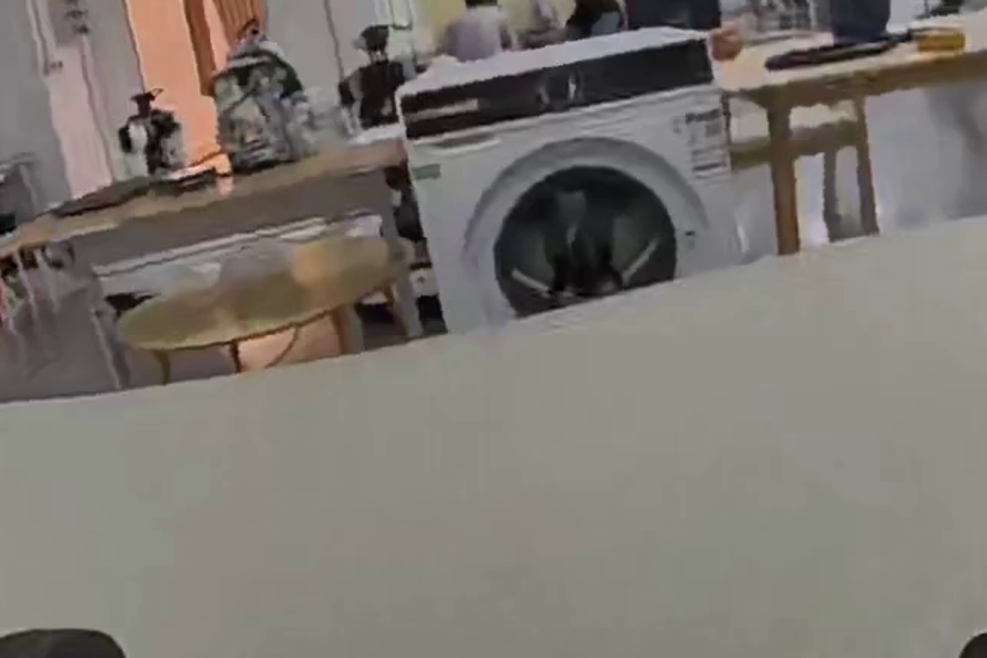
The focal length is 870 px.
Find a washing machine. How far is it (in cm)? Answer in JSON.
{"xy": [574, 168], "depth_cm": 159.9}
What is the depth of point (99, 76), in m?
6.262
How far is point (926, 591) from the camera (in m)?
0.486
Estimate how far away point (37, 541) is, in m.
0.737
